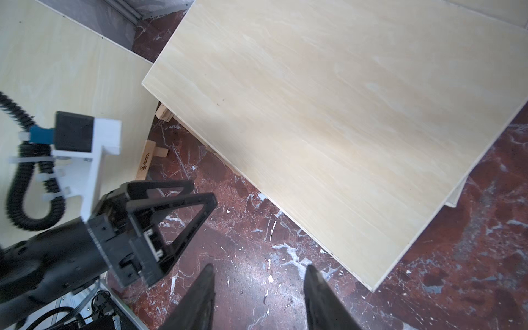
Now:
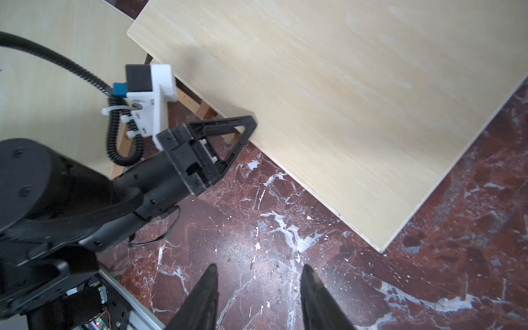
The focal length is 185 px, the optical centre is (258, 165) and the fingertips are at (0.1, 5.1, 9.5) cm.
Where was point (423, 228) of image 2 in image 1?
[444, 267]
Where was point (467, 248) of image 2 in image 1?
[495, 290]
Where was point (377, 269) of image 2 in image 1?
[398, 309]
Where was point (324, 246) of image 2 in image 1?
[339, 281]
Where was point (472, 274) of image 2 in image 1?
[502, 319]
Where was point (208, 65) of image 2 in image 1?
[211, 111]
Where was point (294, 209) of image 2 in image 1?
[307, 242]
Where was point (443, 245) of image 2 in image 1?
[468, 286]
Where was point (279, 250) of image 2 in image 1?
[293, 284]
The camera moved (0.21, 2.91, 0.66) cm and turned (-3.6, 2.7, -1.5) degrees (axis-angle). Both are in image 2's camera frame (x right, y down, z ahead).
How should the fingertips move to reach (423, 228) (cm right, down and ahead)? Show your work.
Same point in image 1: (444, 267)
Lens distortion: small, but non-square pixels can throw off triangulation
Estimated depth: about 22.0 cm
Right of the camera: about 19.8 cm
Down from the camera: about 7.0 cm
From the fingertips = (right, down, depth) - fingertips = (19.8, 7.0, 22.0) - (0.1, 5.1, 9.5) = (19.7, 1.9, 12.5) cm
Between the fingers? no
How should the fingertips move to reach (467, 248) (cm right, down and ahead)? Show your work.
Same point in image 1: (495, 290)
Lens distortion: small, but non-square pixels can throw off triangulation
Estimated depth: about 20.4 cm
Right of the camera: about 23.2 cm
Down from the camera: about 8.5 cm
From the fingertips = (right, down, depth) - fingertips = (23.2, 8.5, 20.4) - (0.1, 5.1, 9.5) = (23.1, 3.4, 10.9) cm
Between the fingers? no
